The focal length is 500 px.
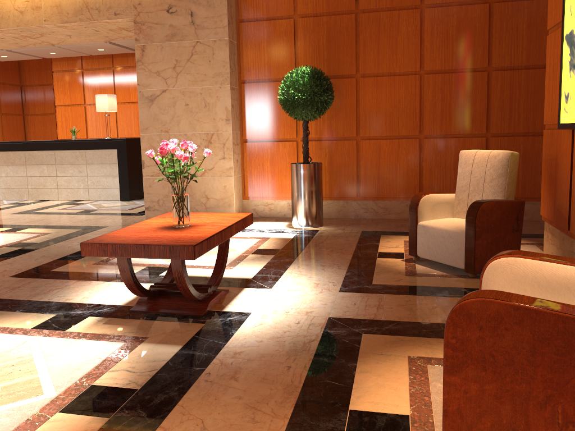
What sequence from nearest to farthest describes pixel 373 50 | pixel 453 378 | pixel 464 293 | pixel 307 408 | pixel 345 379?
1. pixel 453 378
2. pixel 307 408
3. pixel 345 379
4. pixel 464 293
5. pixel 373 50

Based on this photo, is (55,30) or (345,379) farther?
(55,30)

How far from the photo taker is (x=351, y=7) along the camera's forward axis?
6.33 metres

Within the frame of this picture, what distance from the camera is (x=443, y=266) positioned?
4210 mm

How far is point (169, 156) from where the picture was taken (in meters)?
3.34

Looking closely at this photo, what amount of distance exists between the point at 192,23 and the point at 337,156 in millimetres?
2574

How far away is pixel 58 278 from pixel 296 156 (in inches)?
138

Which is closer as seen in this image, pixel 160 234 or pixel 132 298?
pixel 160 234

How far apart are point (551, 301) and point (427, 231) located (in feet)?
8.65

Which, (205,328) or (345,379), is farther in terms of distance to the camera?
(205,328)

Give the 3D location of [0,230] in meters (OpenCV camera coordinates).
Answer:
(-3.73, 0.45, 6.46)

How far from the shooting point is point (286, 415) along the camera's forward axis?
203 centimetres

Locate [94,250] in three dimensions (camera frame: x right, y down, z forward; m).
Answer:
(-1.13, 0.32, 2.93)

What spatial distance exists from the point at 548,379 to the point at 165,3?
6343 millimetres

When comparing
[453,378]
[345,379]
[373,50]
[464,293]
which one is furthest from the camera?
[373,50]

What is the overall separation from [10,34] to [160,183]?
335 centimetres

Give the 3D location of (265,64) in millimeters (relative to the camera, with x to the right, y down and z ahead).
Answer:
(-289, -1752, 6662)

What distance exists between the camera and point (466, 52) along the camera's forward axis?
610 centimetres

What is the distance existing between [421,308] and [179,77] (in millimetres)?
4714

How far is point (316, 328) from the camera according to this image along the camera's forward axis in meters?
2.93

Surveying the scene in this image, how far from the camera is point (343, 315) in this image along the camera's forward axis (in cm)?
314

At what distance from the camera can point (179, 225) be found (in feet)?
11.0

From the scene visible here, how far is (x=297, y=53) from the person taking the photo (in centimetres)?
657
